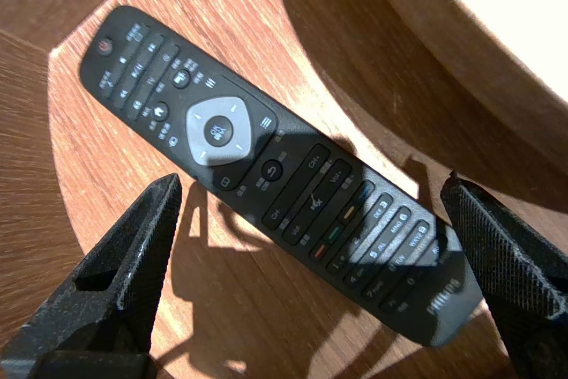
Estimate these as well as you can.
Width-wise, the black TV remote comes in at 5.1 cm.
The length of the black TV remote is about 21.5 cm.
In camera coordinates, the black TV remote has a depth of 15.1 cm.
